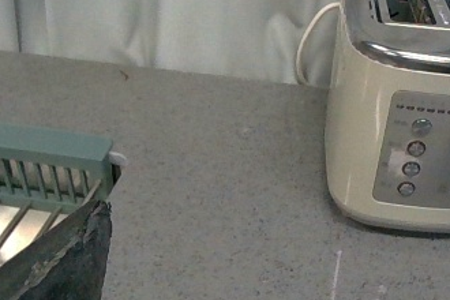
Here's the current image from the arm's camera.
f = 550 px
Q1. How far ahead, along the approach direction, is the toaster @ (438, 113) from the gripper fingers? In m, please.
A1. Approximately 0.269 m.

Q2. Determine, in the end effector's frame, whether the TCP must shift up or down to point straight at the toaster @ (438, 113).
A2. Go down.

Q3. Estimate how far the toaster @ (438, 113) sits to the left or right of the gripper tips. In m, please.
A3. Something like 0.106 m to the right.

